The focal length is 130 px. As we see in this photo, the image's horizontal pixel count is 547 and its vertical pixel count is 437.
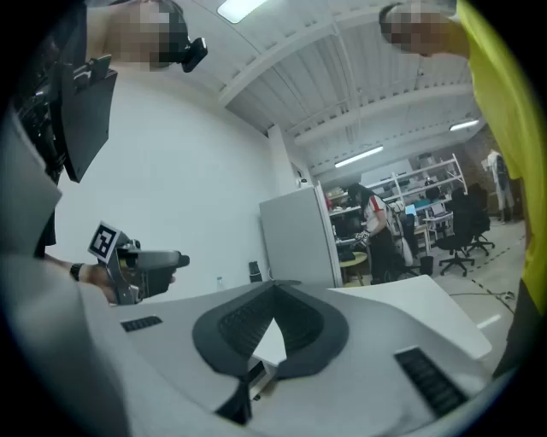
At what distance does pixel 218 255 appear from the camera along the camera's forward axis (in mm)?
822

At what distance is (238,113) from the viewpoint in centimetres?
154.3

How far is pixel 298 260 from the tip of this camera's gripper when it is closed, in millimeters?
939

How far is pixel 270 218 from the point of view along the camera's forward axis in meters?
1.087

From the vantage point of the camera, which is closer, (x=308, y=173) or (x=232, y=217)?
(x=232, y=217)

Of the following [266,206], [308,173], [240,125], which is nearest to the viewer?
[266,206]

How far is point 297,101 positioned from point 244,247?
6.806 ft

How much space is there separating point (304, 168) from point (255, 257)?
6.197 ft

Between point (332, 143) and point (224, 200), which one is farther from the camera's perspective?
point (332, 143)

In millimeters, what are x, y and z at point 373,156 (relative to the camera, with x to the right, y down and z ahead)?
(2754, -1729, 2937)

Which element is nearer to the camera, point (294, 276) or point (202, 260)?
point (202, 260)

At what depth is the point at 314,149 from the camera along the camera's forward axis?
278.6cm

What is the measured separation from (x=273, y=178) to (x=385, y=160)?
3.427 metres

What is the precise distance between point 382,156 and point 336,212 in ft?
7.076

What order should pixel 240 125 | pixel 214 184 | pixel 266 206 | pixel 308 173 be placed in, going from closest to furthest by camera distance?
pixel 214 184, pixel 266 206, pixel 240 125, pixel 308 173

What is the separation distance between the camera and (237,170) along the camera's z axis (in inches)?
46.26

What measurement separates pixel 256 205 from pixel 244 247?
46.0cm

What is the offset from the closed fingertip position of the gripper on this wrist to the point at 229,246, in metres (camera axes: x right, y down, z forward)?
(-0.342, 0.160, 0.808)

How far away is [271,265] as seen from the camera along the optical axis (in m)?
1.076

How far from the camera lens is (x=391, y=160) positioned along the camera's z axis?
8.820 feet

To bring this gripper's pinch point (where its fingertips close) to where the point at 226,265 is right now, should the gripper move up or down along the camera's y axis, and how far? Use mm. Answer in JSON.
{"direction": "down", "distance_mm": 289}

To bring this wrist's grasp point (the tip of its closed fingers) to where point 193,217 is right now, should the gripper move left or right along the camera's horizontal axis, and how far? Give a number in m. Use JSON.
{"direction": "left", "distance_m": 0.524}

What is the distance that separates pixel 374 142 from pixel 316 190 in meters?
3.243

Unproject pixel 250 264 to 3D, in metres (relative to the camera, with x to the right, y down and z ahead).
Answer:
(-0.207, 0.378, 0.999)

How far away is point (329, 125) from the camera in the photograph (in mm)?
1886

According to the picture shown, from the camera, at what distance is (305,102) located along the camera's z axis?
1.515 metres

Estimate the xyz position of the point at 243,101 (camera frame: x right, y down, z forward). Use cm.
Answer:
(-44.8, -156.0, 136.2)
